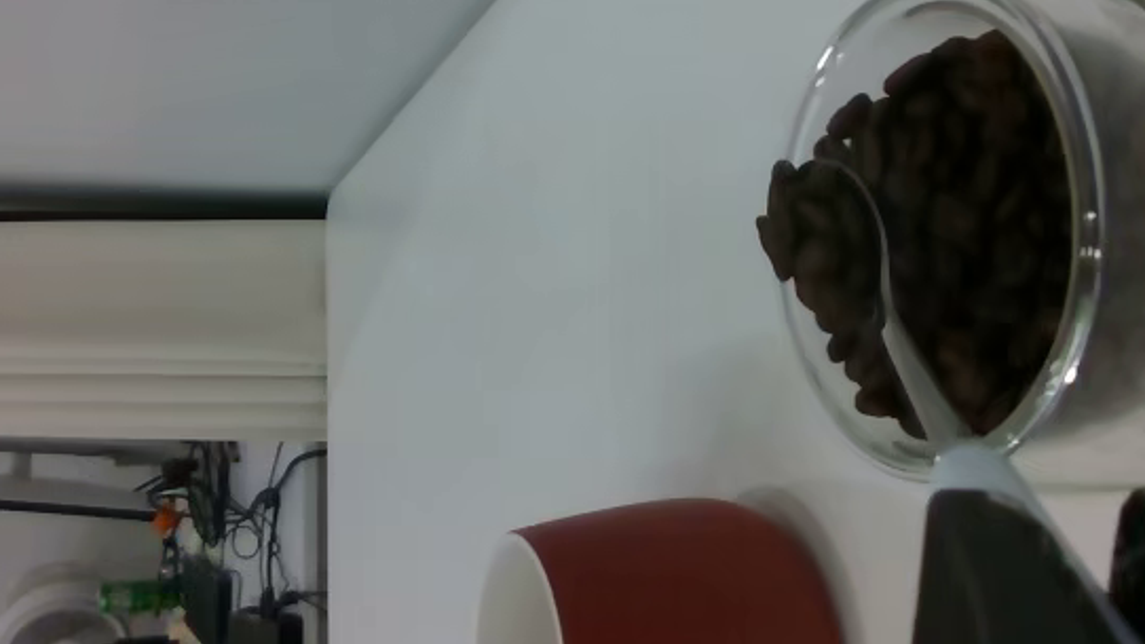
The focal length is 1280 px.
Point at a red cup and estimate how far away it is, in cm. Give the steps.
Location: (679, 613)
Endpoints: (480, 614), (835, 614)
Span in the image = 835 - 480 = 355 px
True span ≈ 10.4 cm
Depth = focal length × true span / span in the image = 1280 × 10.4 / 355 = 37.5 cm
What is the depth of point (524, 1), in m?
0.617
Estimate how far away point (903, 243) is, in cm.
23.3
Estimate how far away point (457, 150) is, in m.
0.704
